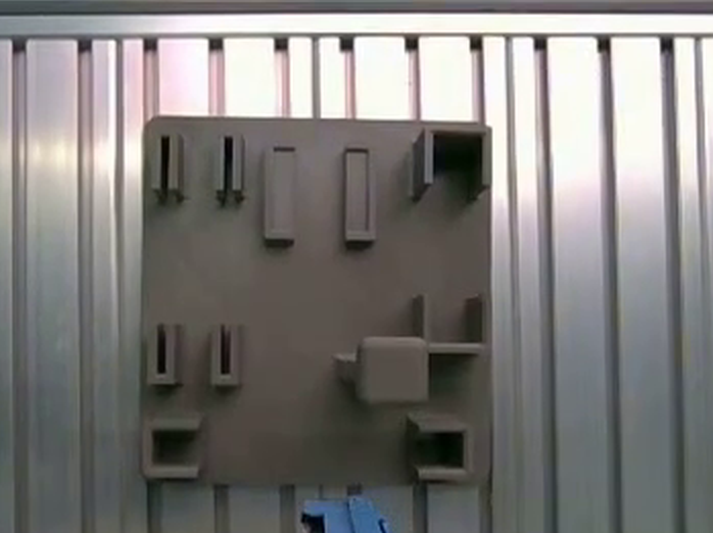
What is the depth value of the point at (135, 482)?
~46.4 cm.
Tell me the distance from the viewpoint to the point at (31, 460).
~46.1 cm.
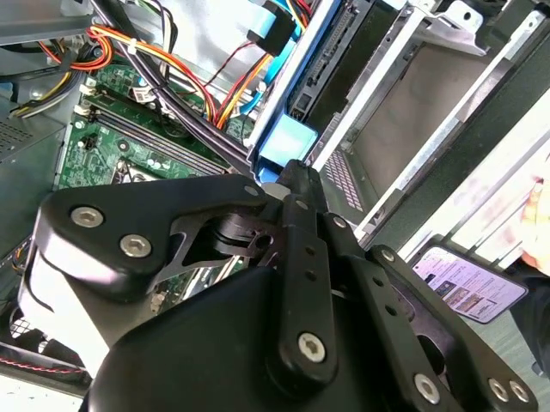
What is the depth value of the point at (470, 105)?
~15.9 cm.
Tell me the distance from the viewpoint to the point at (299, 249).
~9.1 cm.
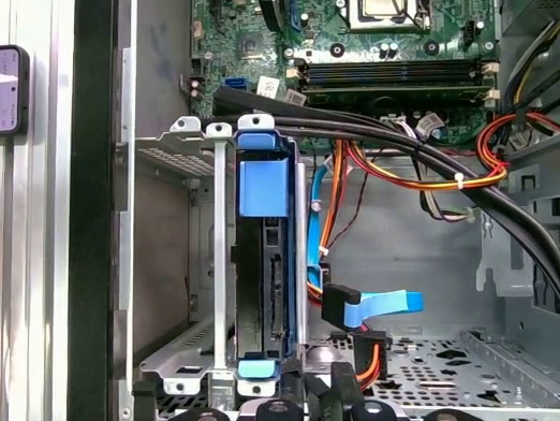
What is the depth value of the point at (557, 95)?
~33.0 cm.
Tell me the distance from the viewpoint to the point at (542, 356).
~26.6 cm.
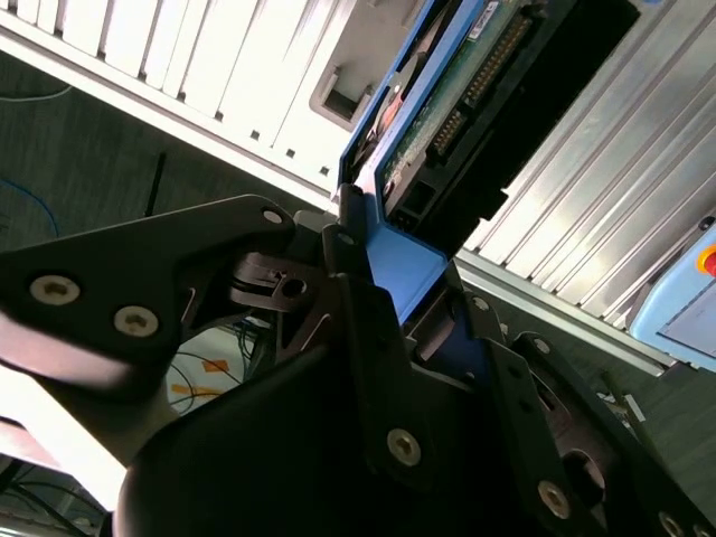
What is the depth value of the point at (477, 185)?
~12.3 cm.
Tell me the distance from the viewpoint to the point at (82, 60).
~42.1 cm.
